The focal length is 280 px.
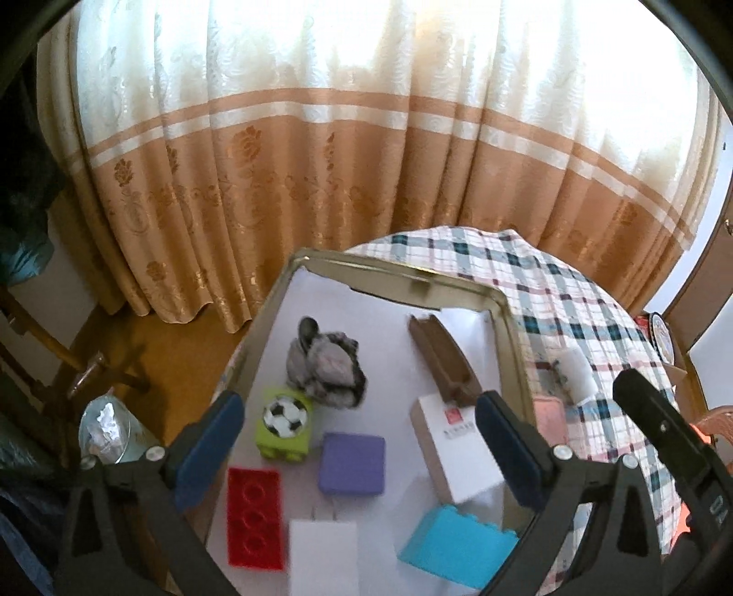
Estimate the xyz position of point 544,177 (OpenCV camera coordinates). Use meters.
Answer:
(0.351, -0.257, 0.395)

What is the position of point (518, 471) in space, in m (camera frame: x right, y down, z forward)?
(0.050, 0.049, 0.066)

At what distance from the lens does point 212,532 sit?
116 millimetres

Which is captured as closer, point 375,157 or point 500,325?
point 500,325

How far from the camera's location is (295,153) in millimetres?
502

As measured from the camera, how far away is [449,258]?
32.6cm

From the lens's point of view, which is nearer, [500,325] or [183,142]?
[500,325]

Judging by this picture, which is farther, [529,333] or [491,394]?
[529,333]

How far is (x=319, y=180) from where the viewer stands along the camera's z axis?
481 mm

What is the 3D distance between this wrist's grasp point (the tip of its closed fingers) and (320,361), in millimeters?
33

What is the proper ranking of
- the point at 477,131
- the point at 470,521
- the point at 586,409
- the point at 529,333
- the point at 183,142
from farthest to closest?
the point at 183,142
the point at 477,131
the point at 529,333
the point at 586,409
the point at 470,521

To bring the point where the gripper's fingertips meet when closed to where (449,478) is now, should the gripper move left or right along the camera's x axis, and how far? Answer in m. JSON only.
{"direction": "right", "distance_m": 0.055}

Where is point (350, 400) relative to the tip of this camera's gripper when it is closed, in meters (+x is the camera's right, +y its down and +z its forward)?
(-0.004, 0.015, 0.024)

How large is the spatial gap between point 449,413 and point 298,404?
0.098m

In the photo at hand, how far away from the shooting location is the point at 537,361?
245mm

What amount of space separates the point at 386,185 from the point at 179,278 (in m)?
0.722

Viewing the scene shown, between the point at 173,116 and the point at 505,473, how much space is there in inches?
28.39

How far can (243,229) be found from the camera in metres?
0.594

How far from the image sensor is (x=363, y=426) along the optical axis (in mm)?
185

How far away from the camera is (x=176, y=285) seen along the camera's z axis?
2.610ft

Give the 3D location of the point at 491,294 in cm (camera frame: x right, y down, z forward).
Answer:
(12.4, -1.8, 23.9)

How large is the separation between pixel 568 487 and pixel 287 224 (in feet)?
2.366

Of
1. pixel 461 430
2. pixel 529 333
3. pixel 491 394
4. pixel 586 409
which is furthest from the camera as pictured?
pixel 529 333

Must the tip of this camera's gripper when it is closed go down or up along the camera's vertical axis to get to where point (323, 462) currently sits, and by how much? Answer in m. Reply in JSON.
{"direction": "down", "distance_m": 0.054}

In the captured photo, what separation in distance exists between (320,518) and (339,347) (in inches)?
4.41

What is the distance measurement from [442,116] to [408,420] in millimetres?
480

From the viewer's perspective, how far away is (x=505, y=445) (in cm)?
7.7
